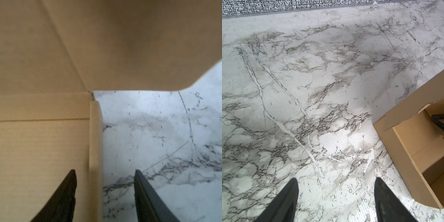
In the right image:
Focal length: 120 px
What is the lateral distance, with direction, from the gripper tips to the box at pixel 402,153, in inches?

right: 4.6

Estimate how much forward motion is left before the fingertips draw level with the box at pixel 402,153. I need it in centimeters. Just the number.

9.9

